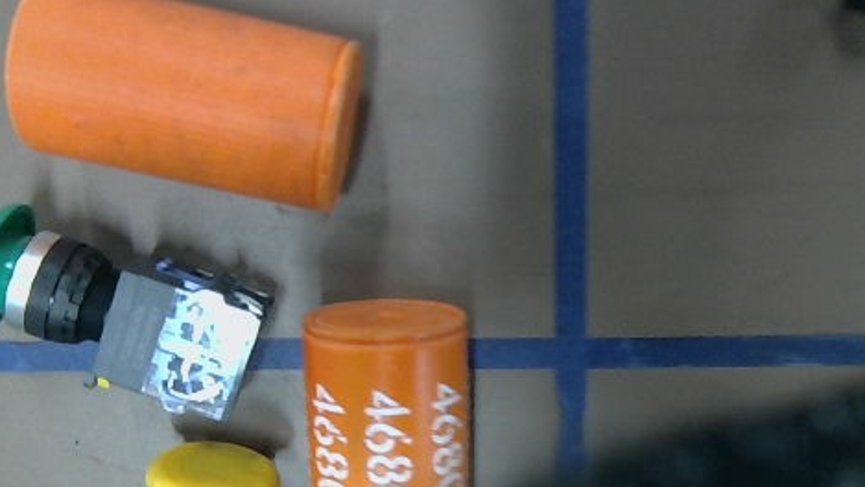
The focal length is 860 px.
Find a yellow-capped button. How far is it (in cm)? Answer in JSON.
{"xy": [198, 476], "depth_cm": 24.8}
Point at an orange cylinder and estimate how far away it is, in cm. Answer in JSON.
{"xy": [144, 83], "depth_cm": 20.3}
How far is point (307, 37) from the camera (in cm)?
21.2
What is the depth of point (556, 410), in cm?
27.1
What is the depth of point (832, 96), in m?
0.249
